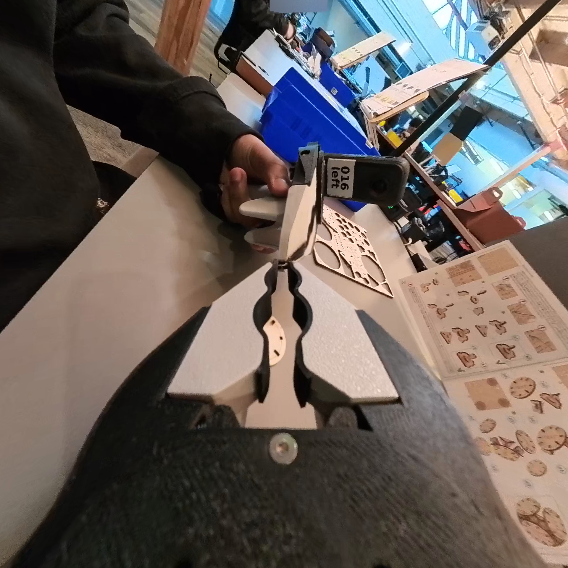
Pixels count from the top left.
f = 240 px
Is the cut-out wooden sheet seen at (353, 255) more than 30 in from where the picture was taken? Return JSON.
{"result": false}
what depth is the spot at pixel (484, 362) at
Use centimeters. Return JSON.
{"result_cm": 33.6}
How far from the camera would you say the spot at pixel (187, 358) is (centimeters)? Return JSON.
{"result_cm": 7.4}
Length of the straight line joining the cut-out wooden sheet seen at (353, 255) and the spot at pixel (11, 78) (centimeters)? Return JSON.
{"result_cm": 40.1}
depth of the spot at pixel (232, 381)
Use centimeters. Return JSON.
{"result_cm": 6.7}
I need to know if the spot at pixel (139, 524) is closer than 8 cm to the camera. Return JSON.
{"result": true}
